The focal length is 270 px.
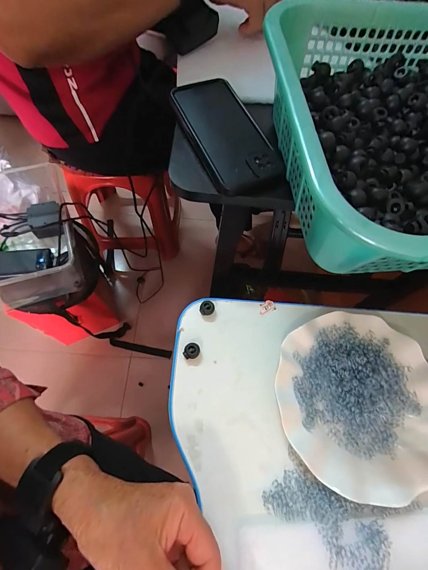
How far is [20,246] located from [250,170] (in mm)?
683

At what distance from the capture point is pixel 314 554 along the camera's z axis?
245 mm

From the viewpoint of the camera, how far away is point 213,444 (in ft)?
0.94

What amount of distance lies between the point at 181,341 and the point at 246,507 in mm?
174

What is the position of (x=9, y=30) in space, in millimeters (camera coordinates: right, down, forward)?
(-217, -270, 291)

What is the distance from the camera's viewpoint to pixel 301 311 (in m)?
0.35

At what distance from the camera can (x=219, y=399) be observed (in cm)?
30.4

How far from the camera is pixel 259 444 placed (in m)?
0.29

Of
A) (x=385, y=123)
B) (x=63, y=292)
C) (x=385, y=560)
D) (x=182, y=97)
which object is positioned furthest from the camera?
(x=63, y=292)

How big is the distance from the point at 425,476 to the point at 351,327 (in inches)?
6.13

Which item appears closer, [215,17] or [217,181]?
[217,181]

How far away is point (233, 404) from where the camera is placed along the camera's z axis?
0.30 m

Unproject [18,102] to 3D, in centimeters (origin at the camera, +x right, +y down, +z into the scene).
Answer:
(-37.5, -35.1, 52.8)

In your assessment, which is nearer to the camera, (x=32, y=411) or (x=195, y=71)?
(x=32, y=411)

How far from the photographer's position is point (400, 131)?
0.29 metres

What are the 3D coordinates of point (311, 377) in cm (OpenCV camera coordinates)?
(10.9, 10.4, 30.7)

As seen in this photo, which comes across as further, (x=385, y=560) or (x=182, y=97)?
(x=182, y=97)

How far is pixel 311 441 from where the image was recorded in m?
0.28

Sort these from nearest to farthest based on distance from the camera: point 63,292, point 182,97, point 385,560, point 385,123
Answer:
point 385,560, point 385,123, point 182,97, point 63,292

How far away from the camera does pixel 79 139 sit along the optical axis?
0.59m

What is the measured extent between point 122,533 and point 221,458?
113 millimetres

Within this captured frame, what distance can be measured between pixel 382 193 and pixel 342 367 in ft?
0.60

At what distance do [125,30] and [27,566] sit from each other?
1.820ft
